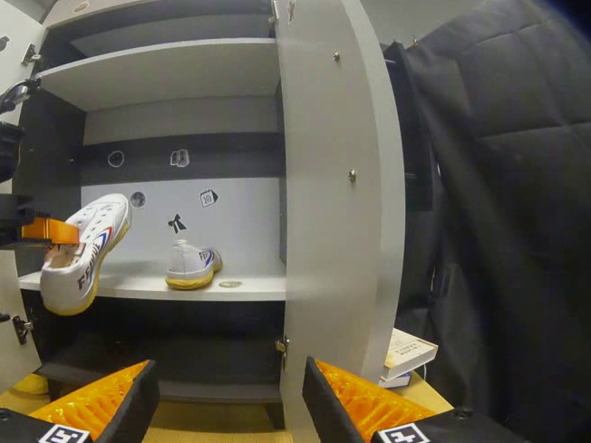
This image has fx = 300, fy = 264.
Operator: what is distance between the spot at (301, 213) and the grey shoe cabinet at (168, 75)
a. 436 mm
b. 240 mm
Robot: a. 436 mm
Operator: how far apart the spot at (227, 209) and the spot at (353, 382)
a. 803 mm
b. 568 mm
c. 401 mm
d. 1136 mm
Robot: b. 568 mm
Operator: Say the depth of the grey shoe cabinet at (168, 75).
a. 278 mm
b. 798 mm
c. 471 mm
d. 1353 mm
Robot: c. 471 mm
